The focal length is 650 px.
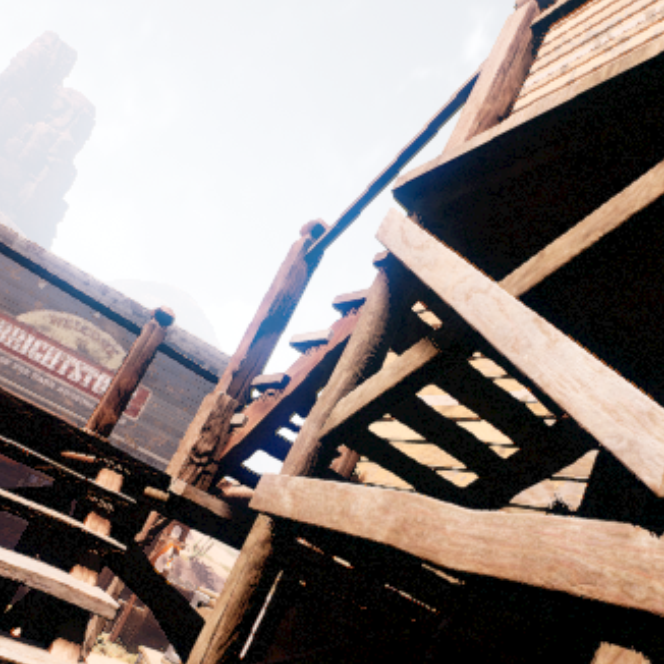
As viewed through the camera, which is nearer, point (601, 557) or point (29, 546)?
point (601, 557)

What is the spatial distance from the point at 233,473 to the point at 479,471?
146 centimetres

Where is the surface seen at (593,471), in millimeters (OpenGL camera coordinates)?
(1384, -748, -3329)

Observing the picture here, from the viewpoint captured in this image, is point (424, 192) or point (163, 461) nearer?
point (424, 192)

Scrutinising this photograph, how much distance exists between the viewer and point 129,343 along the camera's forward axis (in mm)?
20424

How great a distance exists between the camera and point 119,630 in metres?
15.8

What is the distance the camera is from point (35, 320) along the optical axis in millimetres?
19556

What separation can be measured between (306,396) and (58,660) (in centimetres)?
152

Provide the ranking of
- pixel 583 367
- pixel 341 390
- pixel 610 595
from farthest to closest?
pixel 341 390 → pixel 583 367 → pixel 610 595

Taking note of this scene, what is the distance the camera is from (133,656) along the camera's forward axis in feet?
50.1

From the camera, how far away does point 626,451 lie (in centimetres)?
117

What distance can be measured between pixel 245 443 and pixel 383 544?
1.73m

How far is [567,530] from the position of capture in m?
1.22

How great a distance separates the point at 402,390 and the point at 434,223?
2.87 feet

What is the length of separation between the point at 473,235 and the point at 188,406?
1899cm

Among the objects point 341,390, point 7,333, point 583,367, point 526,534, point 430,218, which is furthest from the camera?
point 7,333

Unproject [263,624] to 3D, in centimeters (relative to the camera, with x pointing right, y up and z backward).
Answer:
(-54, -236, -495)

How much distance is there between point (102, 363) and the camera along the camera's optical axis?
65.6ft

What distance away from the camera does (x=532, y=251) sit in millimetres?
2788

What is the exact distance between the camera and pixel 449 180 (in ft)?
8.70

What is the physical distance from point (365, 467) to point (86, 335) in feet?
53.5

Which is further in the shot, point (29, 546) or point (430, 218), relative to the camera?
point (29, 546)

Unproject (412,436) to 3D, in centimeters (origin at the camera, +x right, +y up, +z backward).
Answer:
(68, -90, -535)
